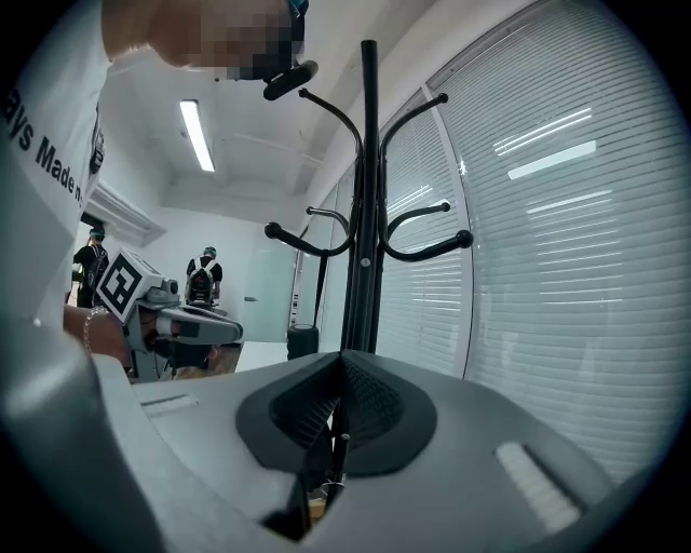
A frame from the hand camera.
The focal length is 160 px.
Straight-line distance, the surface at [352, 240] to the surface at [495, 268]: forty-five centimetres.
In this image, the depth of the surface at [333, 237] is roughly one hundred sixty-seven centimetres.
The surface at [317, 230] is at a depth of two hundred thirty centimetres.
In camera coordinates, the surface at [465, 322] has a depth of forty-four centimetres.
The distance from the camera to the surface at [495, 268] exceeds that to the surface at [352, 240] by eleven centimetres.
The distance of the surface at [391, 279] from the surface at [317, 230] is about one hundred seventy-six centimetres.
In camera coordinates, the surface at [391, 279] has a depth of eighty centimetres.
